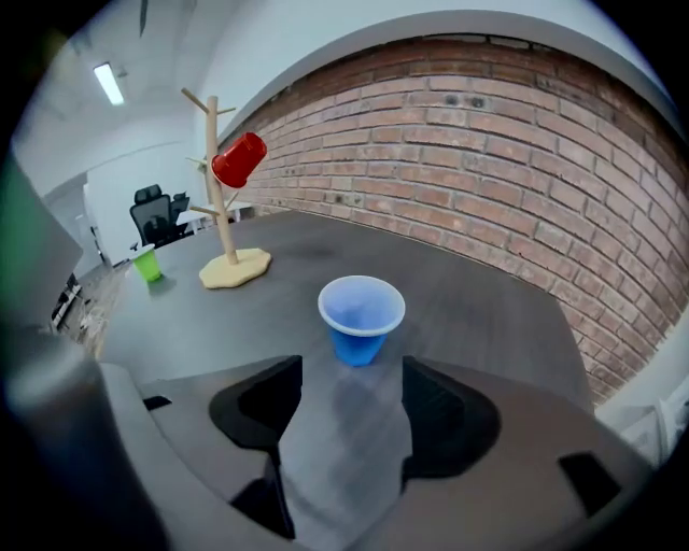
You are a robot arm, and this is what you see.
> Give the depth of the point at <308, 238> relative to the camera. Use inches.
19.2 in.
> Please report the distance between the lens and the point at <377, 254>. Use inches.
16.0 in.
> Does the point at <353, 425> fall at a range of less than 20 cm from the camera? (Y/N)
Y.
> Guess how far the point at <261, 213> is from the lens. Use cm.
120.2 cm.
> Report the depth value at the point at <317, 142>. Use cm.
60.0 cm.
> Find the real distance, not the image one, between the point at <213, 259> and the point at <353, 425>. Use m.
0.443 m.
